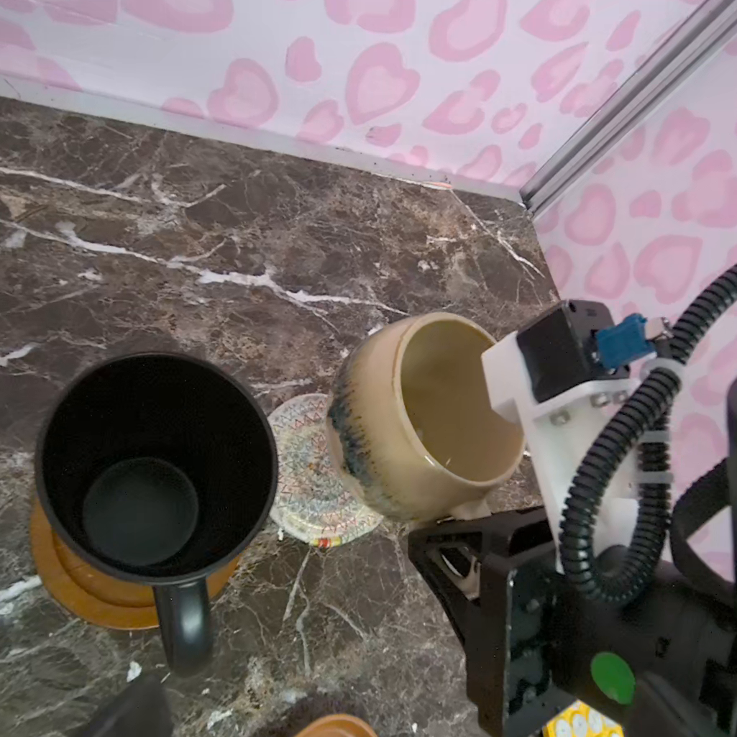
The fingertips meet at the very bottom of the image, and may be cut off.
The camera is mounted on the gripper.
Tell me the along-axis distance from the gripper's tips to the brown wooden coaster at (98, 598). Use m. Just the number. 0.126
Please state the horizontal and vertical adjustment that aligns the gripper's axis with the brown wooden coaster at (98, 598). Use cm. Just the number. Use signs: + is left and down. (15.0, 9.9)
